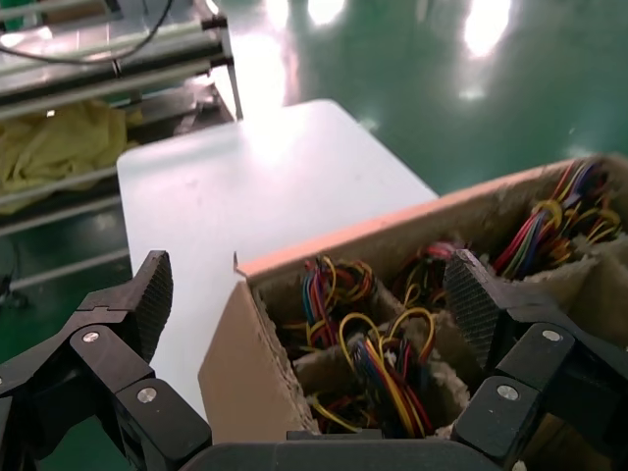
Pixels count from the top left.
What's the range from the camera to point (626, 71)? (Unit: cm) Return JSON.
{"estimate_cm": 262.7}
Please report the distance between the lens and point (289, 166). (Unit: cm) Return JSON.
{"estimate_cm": 91.7}
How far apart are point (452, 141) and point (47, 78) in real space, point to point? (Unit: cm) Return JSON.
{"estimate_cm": 179.1}
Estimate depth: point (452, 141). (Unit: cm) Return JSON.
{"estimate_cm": 221.0}
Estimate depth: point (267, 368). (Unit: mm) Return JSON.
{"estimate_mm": 284}
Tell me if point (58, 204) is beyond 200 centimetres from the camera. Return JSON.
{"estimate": false}
